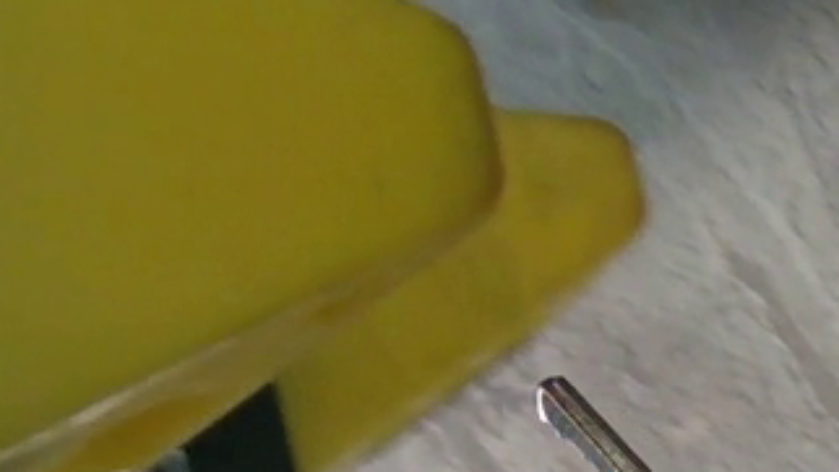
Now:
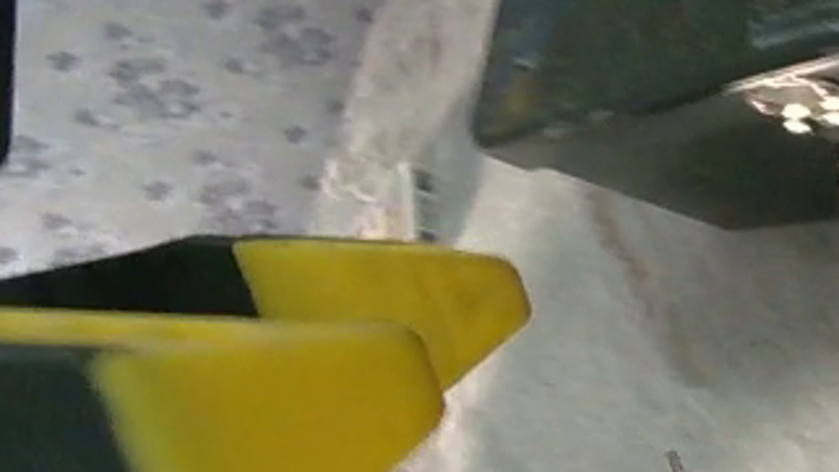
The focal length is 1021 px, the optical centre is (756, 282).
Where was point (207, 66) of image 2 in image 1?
out of view
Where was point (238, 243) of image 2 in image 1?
out of view
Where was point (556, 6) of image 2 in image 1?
out of view
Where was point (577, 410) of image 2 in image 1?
hidden
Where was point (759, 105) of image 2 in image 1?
out of view
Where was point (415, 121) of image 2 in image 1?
out of view
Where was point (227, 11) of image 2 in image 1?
out of view
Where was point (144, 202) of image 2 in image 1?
out of view
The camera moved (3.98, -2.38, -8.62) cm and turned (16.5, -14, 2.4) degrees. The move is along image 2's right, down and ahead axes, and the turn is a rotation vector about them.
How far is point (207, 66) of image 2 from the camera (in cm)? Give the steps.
Match in image 1: out of view, so can't triangulate
Depth by eye ≈ 61.3 cm
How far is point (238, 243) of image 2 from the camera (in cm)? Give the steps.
Match in image 1: out of view, so can't triangulate
Depth by eye ≈ 21.3 cm
